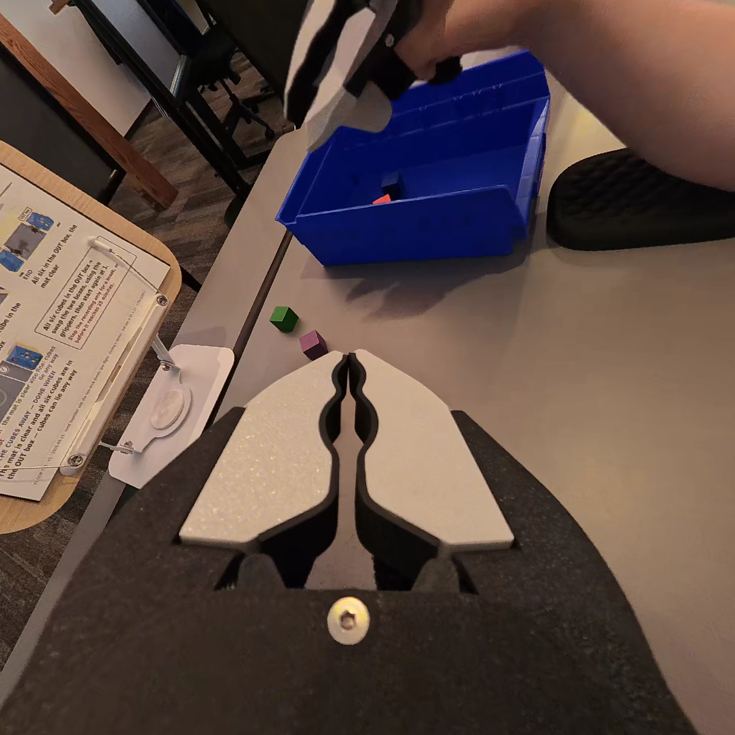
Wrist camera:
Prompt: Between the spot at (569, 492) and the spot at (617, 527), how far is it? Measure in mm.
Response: 36 mm

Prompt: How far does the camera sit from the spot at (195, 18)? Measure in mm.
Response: 3777 mm

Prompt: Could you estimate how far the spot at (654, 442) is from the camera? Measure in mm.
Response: 280 mm

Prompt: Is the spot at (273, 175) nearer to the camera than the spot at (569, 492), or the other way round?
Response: the spot at (569, 492)

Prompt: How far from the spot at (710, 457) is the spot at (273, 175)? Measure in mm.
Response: 801 mm

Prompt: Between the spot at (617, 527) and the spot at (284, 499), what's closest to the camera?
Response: the spot at (284, 499)

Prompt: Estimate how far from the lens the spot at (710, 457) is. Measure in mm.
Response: 264 mm

